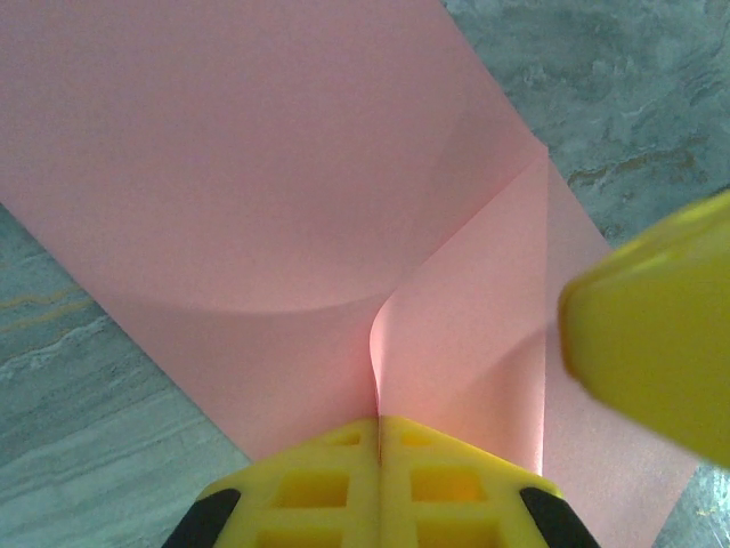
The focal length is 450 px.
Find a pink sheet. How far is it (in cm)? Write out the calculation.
Location: (300, 193)
Edges: (195, 401), (506, 99)
Apparent span = √((506 − 195)² + (401 − 99)²) = 434 px
True span ≈ 9.8 cm
Distance from the camera = focal length × true span ÷ apparent span = 450 × 9.8 ÷ 434 = 10.2 cm
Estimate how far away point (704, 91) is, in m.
0.14
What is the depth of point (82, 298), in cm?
7.9
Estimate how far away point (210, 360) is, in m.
0.09
